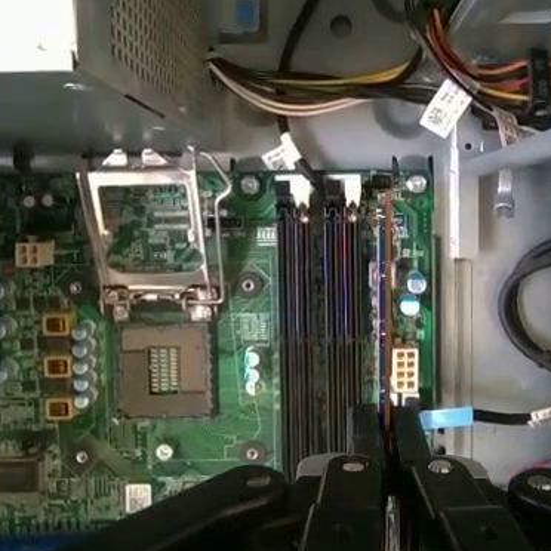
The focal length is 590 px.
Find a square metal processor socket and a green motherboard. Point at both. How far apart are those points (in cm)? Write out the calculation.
Square metal processor socket: at (163, 376), depth ~ 25.4 cm
Green motherboard: at (79, 409), depth ~ 25.4 cm
Difference in the image plane ~ 4.0 cm
Depth difference = 25.4 - 25.4 = 0.0 cm
Total distance = sqrt(difference in the image plane**2 + depth difference**2) = sqrt(4.0**2 + 0.0**2) = 4.0 cm
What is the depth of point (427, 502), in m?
0.101
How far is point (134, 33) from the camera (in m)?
0.143
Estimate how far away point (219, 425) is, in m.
0.257
